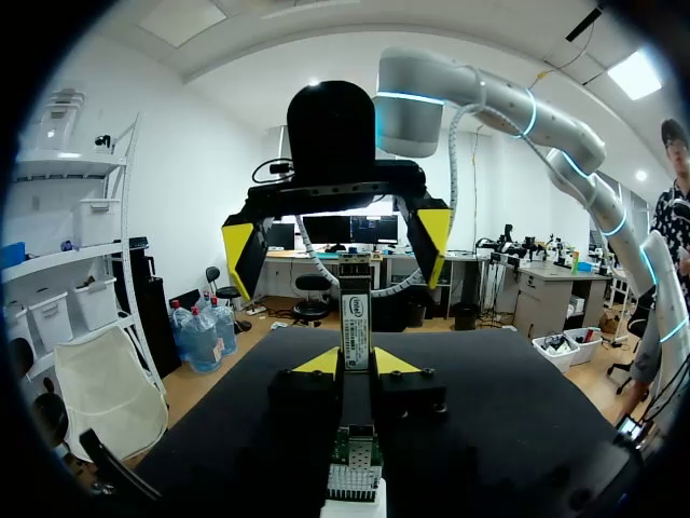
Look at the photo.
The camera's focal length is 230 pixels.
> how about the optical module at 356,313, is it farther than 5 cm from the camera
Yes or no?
Yes.
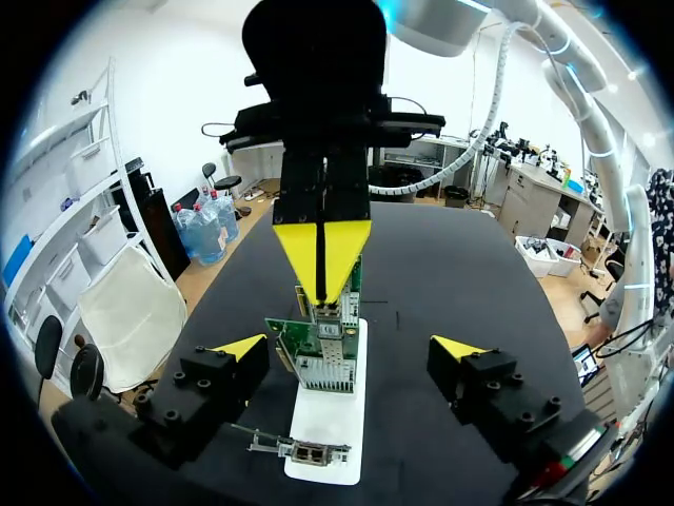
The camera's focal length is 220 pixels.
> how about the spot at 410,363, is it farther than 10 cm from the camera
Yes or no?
Yes.
